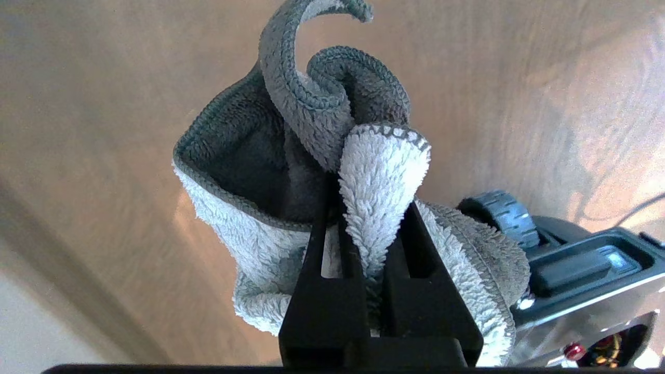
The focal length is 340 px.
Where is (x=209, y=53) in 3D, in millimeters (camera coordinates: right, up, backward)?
(-134, 149, -363)

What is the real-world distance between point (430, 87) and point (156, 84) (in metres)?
0.339

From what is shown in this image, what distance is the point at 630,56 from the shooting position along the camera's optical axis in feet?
1.665

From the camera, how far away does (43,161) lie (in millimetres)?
384

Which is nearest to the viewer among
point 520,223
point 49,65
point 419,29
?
point 49,65

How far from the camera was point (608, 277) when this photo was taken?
39.5cm

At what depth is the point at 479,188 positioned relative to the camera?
0.588m

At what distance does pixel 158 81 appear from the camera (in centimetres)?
36.5

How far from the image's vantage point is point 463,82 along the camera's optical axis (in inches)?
18.32

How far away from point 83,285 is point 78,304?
0.089ft

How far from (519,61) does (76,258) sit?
0.683m

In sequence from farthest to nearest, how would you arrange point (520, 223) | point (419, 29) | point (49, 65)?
point (520, 223) → point (419, 29) → point (49, 65)

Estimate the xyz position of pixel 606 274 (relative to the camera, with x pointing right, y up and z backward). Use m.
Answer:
(0.326, -0.098, -0.399)

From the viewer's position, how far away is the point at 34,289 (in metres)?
0.431

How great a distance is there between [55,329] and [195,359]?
276mm

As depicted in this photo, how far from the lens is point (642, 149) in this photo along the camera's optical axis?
612 millimetres

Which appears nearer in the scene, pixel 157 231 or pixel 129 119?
pixel 129 119

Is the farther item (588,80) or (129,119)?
(588,80)

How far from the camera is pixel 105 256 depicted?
481 mm

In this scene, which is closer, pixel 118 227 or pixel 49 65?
pixel 49 65

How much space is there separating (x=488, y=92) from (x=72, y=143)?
539 mm

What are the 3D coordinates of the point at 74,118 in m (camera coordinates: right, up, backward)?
(-0.284, 0.080, -0.366)

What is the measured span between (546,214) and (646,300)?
286mm
